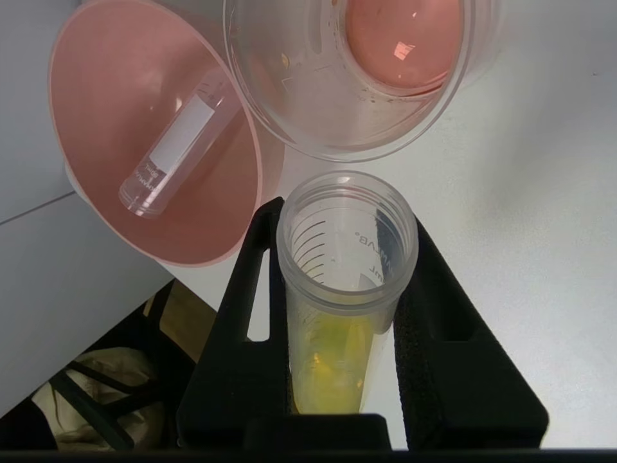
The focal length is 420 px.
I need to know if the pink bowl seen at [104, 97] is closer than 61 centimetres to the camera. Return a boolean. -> true
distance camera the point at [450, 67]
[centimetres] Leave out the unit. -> 21.0
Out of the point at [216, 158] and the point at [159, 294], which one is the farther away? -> point at [159, 294]
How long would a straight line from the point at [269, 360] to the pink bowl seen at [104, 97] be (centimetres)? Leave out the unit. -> 24.6
